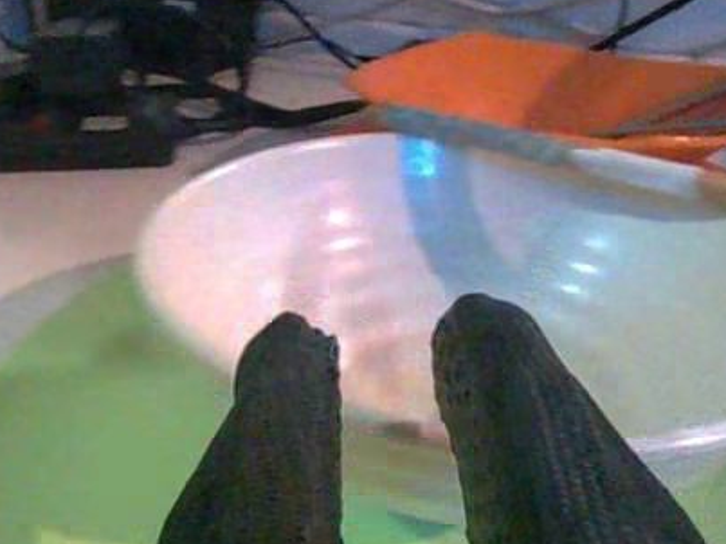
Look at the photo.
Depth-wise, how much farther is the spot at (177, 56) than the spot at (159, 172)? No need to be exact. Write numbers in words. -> one hundred twenty-five millimetres
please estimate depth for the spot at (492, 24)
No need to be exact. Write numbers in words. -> five hundred forty-eight millimetres
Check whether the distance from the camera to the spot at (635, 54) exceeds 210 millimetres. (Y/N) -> Y
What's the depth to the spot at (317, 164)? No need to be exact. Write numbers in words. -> two hundred thirty-three millimetres
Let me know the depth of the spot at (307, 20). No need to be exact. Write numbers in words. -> six hundred one millimetres
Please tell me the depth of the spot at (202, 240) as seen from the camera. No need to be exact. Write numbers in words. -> two hundred two millimetres
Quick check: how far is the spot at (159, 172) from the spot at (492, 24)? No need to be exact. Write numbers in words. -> two hundred eighty-two millimetres
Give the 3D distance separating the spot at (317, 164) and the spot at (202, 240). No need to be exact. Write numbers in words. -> fifty millimetres
